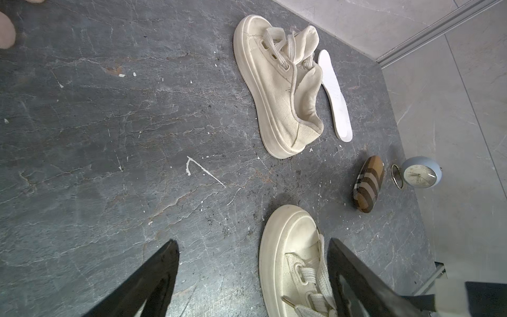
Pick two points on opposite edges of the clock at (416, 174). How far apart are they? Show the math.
True size ≈ 8.6 cm
Edge pixels: (416, 156), (417, 187)
Apparent size = √((417 - 416)² + (187 - 156)²) = 31 px
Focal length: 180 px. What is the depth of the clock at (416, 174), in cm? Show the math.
Depth = focal length · true size / apparent size = 180 · 8.6 / 31 = 49.9 cm
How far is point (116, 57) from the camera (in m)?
0.23
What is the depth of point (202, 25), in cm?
30.9
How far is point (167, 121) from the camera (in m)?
0.24
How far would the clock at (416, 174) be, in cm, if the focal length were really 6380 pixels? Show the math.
Depth = focal length · true size / apparent size = 6380 · 8.6 / 31 = 1769.9 cm
